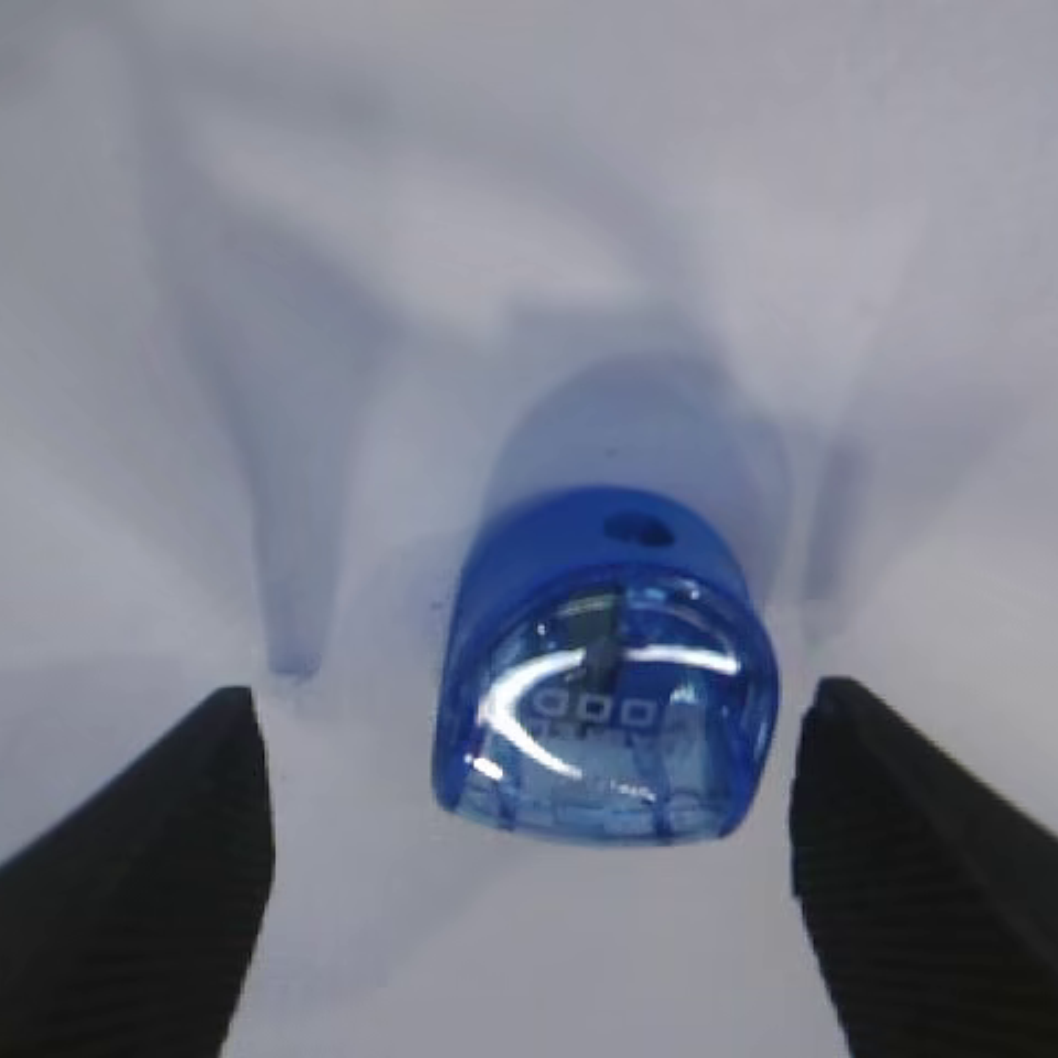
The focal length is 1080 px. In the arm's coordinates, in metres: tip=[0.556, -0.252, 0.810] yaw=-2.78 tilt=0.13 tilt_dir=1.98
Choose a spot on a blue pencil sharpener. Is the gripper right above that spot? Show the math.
Blue pencil sharpener: pixel (609, 688)
Where the gripper would land: (528, 714)
Offset right in the picture: about 0.009 m
Offset up in the picture: about 0.007 m
Picture right, in the arm's axes = (cos(yaw), sin(yaw)) = (cos(-2.78), sin(-2.78)) = (-0.935, -0.354)
Picture up, in the arm's axes = (-sin(yaw), cos(yaw)) = (0.354, -0.935)
Move = offset right * picture right + offset up * picture up = 0.009 * (-0.935, -0.354) + 0.007 * (0.354, -0.935) = (-0.006, -0.010) m
New position = tip + move = (0.556, -0.252) + (-0.006, -0.010) = (0.550, -0.262) m
Distance to move = sqrt((-0.006)^2 + (-0.010)^2) = 0.012 m
Lined up (within 0.02 m)? 0.012 < 0.02, so yes
